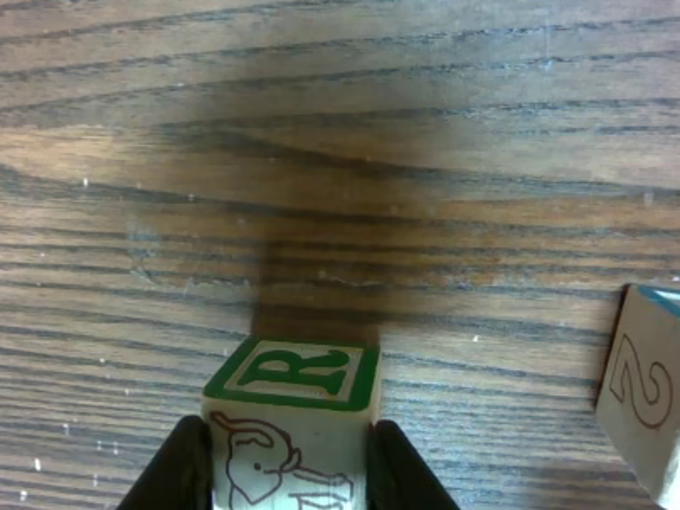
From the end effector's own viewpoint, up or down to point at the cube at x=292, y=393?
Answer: up
